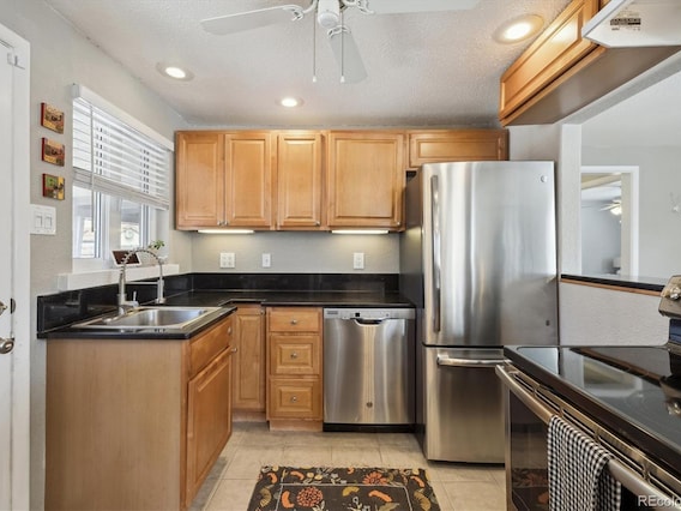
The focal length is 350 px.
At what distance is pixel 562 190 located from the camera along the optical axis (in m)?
2.11

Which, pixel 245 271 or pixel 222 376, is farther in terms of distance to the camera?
pixel 245 271

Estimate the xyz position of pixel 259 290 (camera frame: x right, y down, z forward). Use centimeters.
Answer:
(-70, 31, 304)

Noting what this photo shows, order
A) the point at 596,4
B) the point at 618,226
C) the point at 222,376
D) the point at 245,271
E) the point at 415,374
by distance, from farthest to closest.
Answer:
the point at 618,226 → the point at 245,271 → the point at 415,374 → the point at 222,376 → the point at 596,4

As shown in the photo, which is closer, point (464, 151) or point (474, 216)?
point (474, 216)

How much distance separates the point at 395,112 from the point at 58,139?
2118 millimetres

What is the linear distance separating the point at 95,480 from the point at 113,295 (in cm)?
90

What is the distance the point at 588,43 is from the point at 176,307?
7.78 feet

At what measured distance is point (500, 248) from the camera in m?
2.08

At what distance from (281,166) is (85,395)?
1901 millimetres

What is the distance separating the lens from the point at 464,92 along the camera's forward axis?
2.39 meters

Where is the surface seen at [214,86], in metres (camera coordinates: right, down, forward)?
(-0.83, -1.10, 2.28)

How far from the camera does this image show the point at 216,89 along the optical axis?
2.31m

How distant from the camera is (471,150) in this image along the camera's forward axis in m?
2.74

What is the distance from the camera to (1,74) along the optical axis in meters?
1.29

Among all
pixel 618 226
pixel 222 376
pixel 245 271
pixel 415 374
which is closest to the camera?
pixel 222 376

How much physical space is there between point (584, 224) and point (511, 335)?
700 cm

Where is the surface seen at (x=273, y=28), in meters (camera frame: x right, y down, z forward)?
(-0.32, -1.08, 1.67)

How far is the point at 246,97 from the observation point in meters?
2.44

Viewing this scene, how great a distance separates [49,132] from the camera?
59.6 inches

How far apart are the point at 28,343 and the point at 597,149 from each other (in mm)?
4207

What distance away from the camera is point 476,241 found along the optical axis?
208 centimetres

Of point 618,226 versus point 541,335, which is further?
point 618,226
